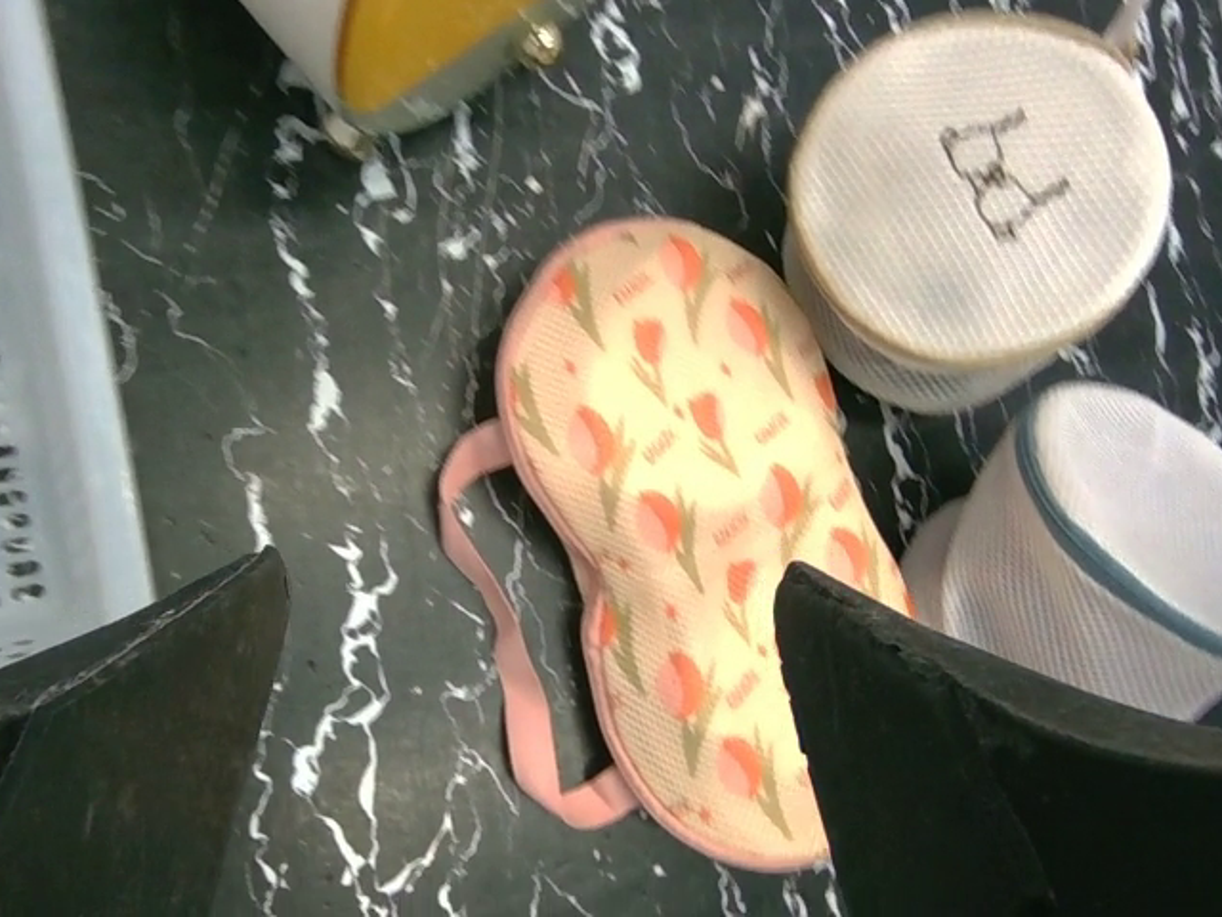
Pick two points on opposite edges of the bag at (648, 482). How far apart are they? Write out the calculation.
Physical size: about 29.7 cm
Endpoints: (573, 239), (767, 869)
Size in pixels = sqrt((767 - 573)^2 + (869 - 239)^2) = 659 px
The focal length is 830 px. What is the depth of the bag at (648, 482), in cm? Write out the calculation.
Distance = focal length * physical size / size in pixels = 830 * 29.7 / 659 = 37.4 cm
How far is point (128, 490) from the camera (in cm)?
24.7
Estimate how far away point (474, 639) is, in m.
0.383
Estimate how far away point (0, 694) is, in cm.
8.4
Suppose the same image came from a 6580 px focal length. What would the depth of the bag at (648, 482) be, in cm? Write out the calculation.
Distance = focal length * physical size / size in pixels = 6580 * 29.7 / 659 = 296.5 cm
